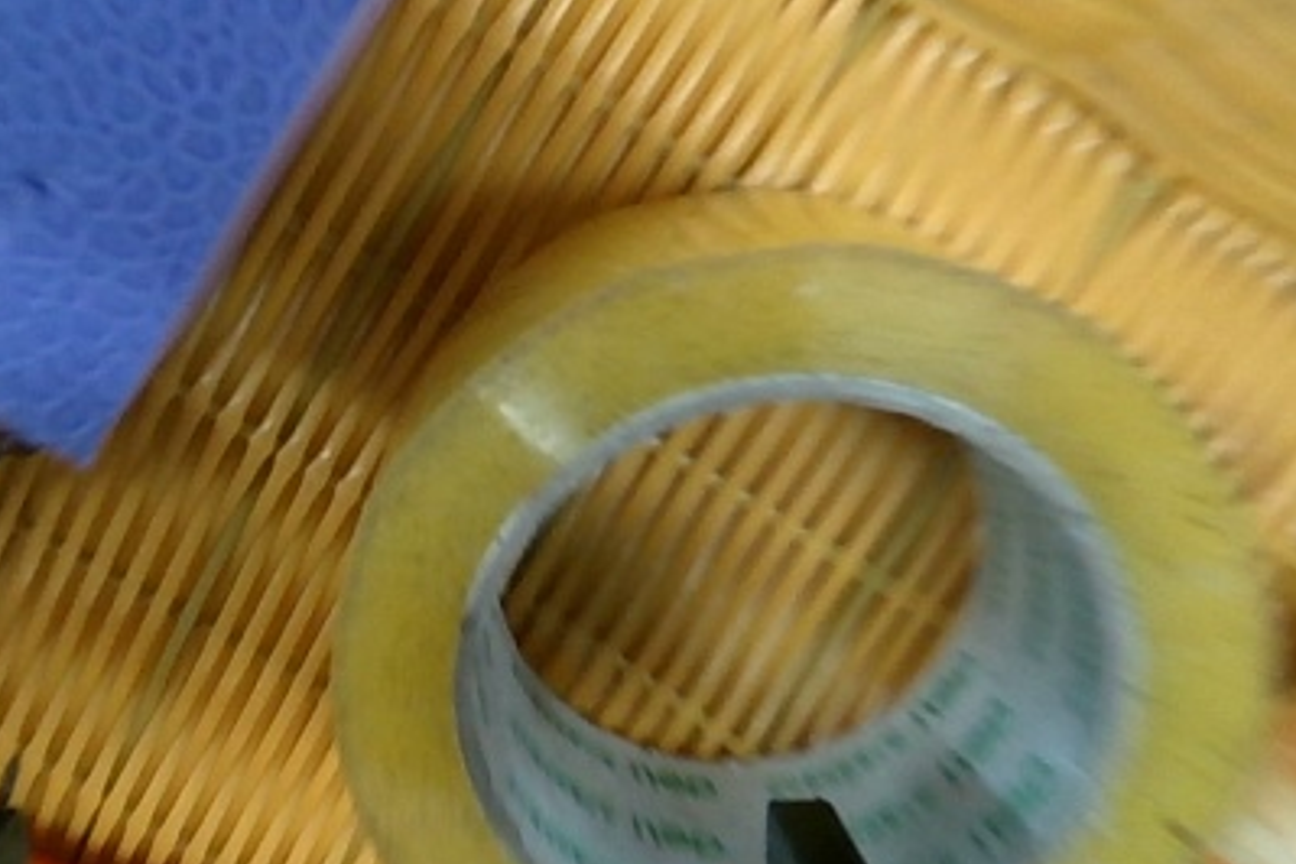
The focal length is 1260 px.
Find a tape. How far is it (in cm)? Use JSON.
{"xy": [1037, 790], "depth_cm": 16.0}
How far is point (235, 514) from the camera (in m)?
0.193
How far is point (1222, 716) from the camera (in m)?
0.145
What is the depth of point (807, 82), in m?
0.170
